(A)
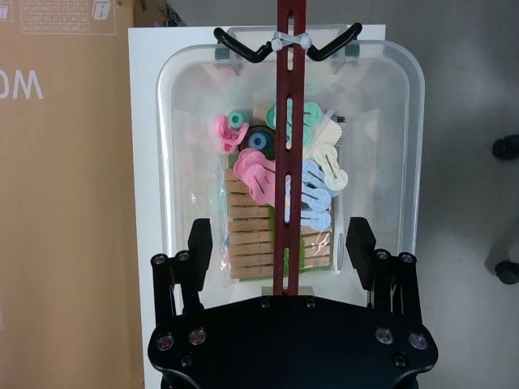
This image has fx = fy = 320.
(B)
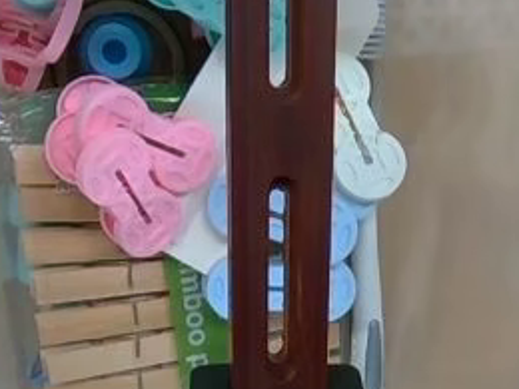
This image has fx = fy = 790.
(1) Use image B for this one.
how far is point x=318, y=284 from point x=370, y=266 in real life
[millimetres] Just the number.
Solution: 152
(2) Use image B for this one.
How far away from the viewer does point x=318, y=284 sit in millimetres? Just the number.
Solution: 159
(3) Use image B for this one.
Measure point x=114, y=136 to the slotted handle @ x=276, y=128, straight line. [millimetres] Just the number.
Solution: 110
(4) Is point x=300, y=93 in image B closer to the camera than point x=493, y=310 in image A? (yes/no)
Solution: Yes
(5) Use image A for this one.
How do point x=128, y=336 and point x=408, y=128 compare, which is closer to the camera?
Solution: point x=408, y=128
